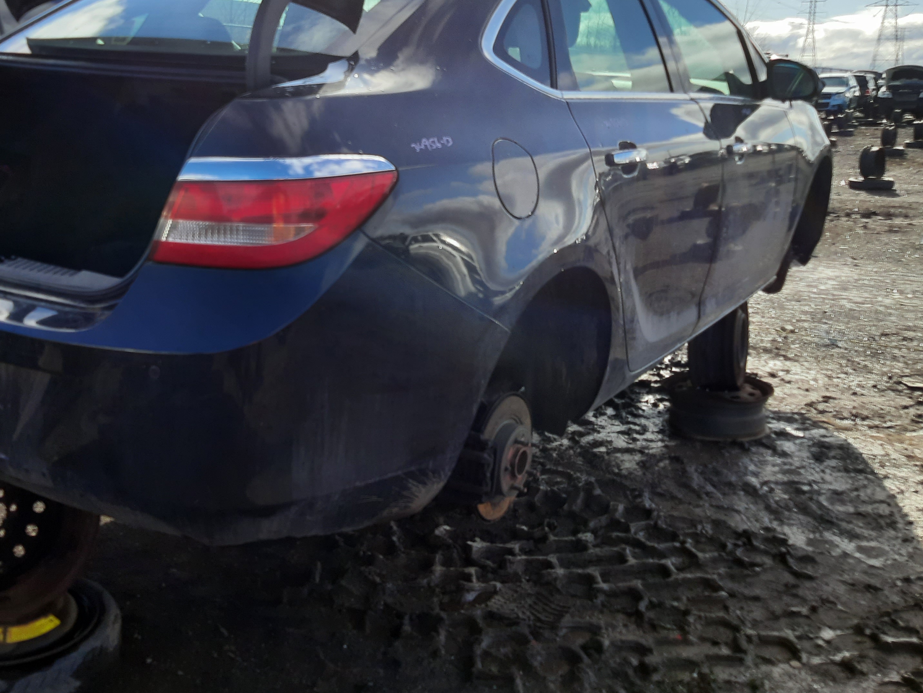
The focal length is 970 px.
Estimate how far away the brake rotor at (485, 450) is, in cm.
236.2
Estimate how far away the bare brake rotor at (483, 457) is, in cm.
236.2
